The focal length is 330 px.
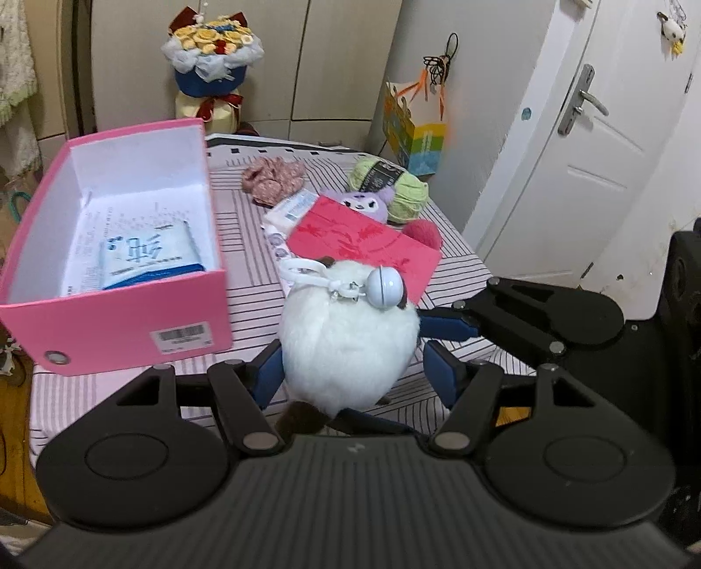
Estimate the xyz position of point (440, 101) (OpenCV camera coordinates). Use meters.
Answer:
(0.257, -0.497, 0.851)

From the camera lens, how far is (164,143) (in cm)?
37.3

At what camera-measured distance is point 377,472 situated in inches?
1.96

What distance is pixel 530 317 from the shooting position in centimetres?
15.7

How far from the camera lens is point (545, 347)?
0.130 m

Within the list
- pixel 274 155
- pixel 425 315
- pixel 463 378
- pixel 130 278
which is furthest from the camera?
pixel 274 155

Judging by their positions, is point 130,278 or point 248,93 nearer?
point 130,278

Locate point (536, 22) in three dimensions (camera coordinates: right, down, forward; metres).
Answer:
(0.430, -0.580, 0.509)

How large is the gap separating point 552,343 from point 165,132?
472 mm

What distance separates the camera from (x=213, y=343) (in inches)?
10.56

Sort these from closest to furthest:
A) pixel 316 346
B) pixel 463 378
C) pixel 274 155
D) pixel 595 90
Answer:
pixel 463 378 < pixel 316 346 < pixel 274 155 < pixel 595 90

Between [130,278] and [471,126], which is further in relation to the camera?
[471,126]

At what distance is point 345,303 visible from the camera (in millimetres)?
148

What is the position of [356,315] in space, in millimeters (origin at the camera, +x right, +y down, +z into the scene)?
(1, 20, 146)

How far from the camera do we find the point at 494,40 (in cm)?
64.7

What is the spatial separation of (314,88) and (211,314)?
1.080 meters

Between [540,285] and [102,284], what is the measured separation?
38.5cm

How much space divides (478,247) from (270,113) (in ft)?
2.805

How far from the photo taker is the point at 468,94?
0.783m

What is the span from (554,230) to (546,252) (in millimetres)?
116

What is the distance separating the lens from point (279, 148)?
61.0cm

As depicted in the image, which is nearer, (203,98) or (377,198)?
(377,198)

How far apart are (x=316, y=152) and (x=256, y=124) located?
0.579 meters
